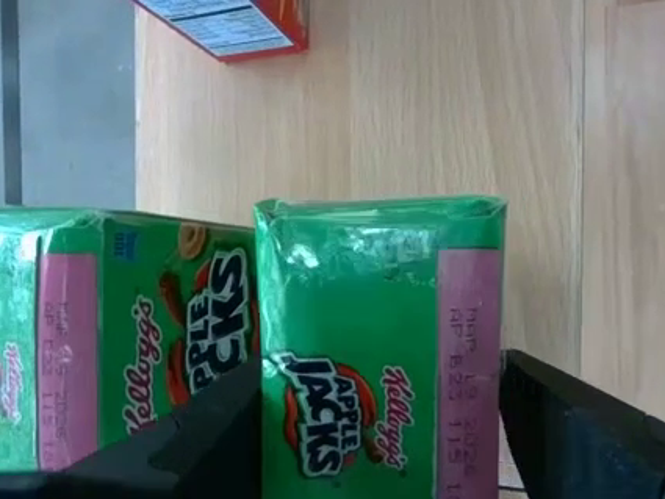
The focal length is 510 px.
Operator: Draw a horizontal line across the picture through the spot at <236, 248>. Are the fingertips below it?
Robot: Yes.
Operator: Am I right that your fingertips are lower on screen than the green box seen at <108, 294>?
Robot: Yes.
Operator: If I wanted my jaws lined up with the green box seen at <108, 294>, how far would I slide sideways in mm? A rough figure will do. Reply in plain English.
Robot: Something like 60 millimeters left.
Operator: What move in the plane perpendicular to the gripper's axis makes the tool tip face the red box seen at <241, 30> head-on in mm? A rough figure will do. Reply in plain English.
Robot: Correction is 52 millimeters left and 82 millimeters up.
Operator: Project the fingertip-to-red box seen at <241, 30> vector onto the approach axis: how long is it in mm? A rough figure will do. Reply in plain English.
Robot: 119 millimeters from the fingertips.
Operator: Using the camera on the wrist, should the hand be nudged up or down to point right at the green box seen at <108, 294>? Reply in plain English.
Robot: Up in the wrist-cam view.
